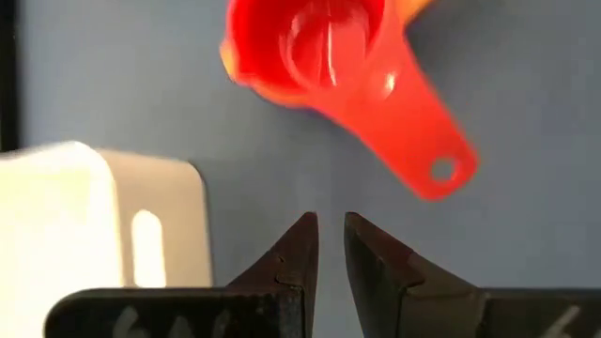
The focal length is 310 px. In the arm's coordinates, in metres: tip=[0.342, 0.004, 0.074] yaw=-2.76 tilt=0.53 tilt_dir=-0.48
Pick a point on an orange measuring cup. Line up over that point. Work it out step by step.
Orange measuring cup: pixel (317, 52)
Going straight down, the gripper lands at: (367, 208)
Offset right in the picture ≈ -0.023 m
Offset up in the picture ≈ 0.090 m
Picture right, in the arm's axes = (cos(yaw), sin(yaw)) = (cos(-2.76), sin(-2.76)) = (-0.928, -0.372)
Picture up, in the arm's axes = (-sin(yaw), cos(yaw)) = (0.372, -0.928)
Move = offset right · picture right + offset up · picture up = -0.023 · (-0.928, -0.372) + 0.090 · (0.372, -0.928) = (0.055, -0.075) m
New position = tip + move = (0.342, 0.004) + (0.055, -0.075) = (0.397, -0.071) m
Distance to move = √(0.055² + (-0.075)²) = 0.093 m
Already lined up (within 0.02 m)? 0.093 ≥ 0.02, so no
